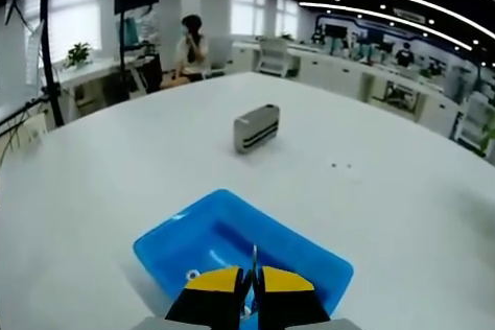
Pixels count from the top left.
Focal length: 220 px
For a 0.1 m opening, is the grey box narrow enough?

Yes

